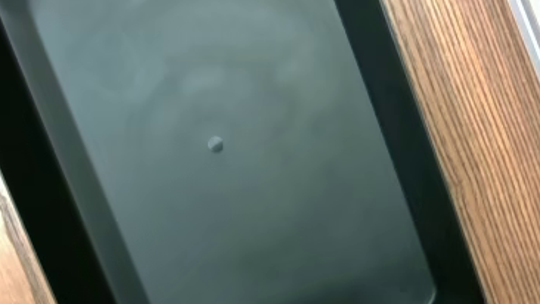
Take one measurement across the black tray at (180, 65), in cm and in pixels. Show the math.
True size ≈ 19.1 cm
Edges: (20, 210), (404, 74)
Size in the image = sqrt((404 - 20)^2 + (210 - 74)^2) = 407 px
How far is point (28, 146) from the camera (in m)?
0.244
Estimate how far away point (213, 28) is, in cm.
24.8
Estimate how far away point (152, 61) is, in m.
0.251
